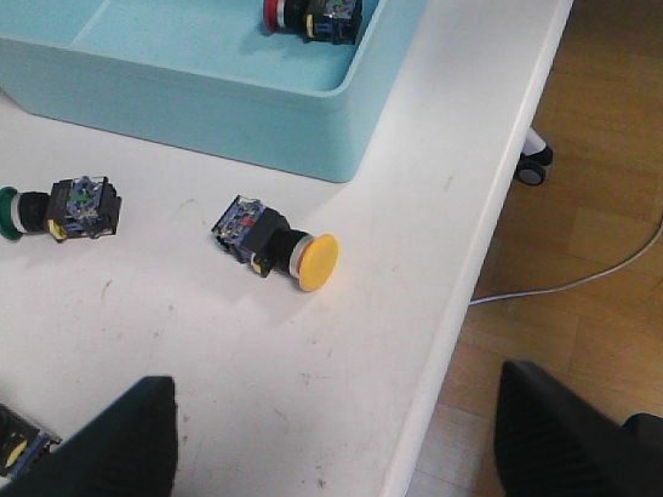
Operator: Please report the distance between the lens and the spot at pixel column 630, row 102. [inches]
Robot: 57.0 inches
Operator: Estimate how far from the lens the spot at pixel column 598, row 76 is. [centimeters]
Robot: 149.4 centimeters
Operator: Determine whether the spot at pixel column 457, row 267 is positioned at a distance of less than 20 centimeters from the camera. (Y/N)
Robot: N
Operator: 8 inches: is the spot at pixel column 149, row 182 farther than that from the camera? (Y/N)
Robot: Y
